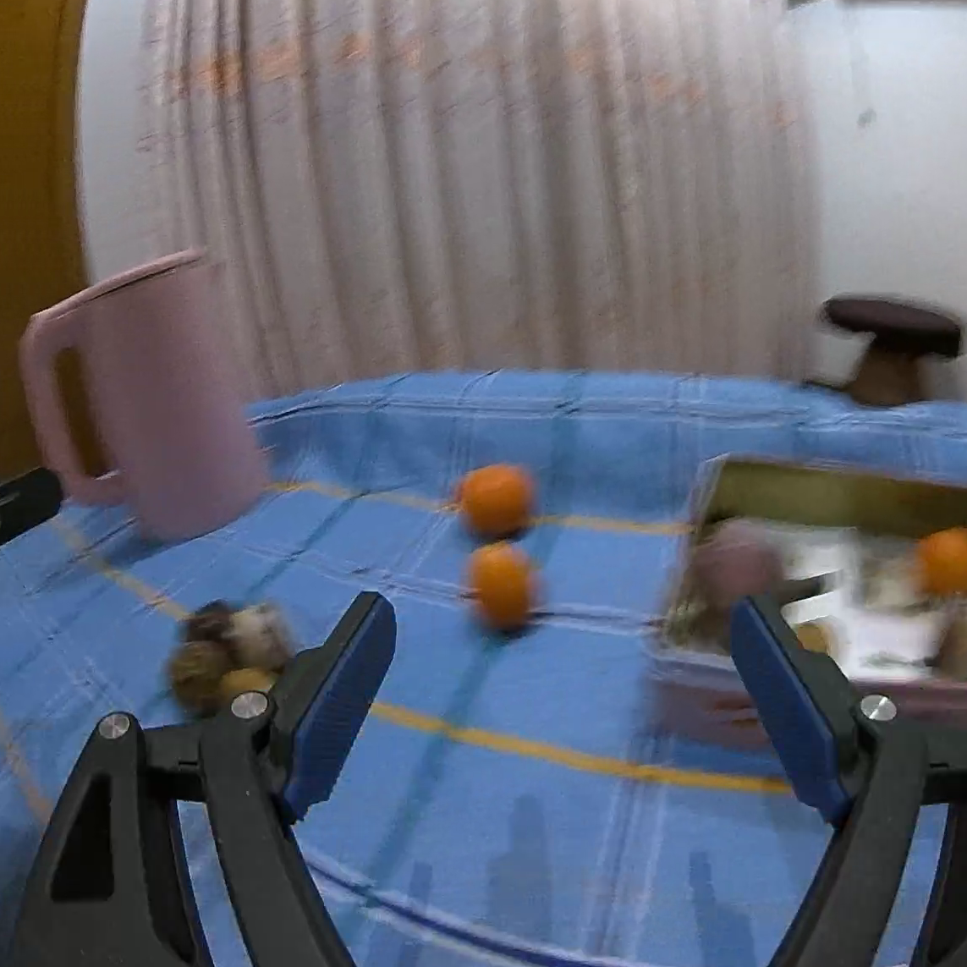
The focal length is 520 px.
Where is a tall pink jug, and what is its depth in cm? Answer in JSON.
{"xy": [147, 333], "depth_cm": 27.8}
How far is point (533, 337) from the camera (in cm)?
129.2
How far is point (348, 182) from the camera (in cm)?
87.6
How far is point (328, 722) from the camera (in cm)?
7.2
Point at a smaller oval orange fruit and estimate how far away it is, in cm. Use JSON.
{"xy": [500, 570], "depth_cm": 23.1}
